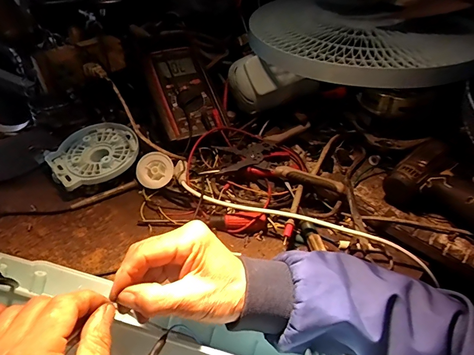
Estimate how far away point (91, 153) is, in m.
0.532
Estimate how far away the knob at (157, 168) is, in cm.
53.4
